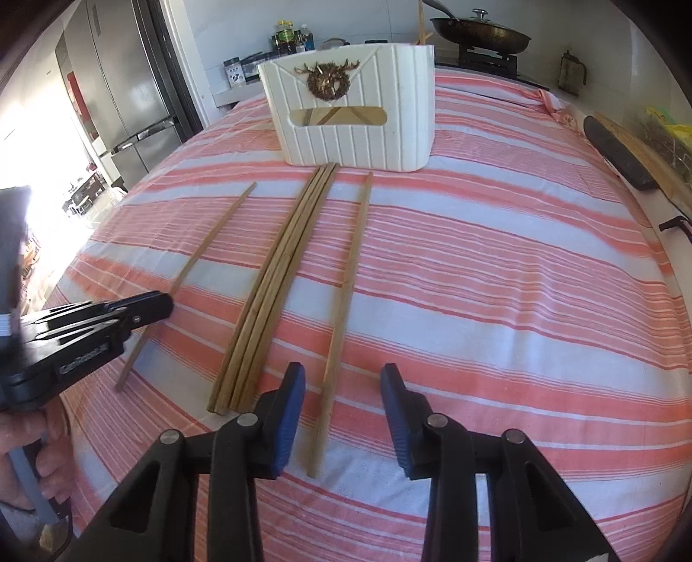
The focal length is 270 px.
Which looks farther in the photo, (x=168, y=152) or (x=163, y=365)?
(x=168, y=152)

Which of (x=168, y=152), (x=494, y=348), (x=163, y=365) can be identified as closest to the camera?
(x=494, y=348)

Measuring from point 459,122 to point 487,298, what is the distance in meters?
0.300

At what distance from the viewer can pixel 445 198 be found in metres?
0.194

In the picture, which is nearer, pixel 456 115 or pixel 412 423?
pixel 412 423

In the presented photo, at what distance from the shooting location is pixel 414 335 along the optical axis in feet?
0.444

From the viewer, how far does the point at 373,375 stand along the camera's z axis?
0.417 ft

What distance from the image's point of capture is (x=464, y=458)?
0.057m

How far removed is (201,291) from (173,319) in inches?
1.21

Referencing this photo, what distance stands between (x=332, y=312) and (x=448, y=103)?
0.456 metres

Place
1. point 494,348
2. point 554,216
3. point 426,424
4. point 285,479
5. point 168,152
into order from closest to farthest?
1. point 426,424
2. point 285,479
3. point 494,348
4. point 554,216
5. point 168,152

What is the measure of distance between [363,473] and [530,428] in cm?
8.6

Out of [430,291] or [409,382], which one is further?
[430,291]

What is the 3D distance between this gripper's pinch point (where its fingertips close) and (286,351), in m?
0.034

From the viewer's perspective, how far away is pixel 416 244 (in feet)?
0.559

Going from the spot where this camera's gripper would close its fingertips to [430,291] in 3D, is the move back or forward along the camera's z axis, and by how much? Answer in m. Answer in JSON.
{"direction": "forward", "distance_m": 0.020}

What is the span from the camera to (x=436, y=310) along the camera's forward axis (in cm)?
14.2

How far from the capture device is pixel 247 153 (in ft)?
1.011

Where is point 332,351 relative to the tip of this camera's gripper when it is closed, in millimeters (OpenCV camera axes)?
(-6, -9, 6)

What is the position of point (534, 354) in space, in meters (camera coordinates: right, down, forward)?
(0.107, 0.030, 0.116)

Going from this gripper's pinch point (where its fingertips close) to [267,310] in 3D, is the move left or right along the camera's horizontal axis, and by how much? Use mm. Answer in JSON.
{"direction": "left", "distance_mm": 45}

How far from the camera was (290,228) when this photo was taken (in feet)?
0.627

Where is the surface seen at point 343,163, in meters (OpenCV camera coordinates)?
(0.002, -0.134, 0.238)

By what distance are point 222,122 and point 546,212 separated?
0.654m

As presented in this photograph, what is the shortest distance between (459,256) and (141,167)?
4.855ft

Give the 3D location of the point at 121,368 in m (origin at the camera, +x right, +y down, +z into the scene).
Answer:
(-0.170, 0.054, 0.147)

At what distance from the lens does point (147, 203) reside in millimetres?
298
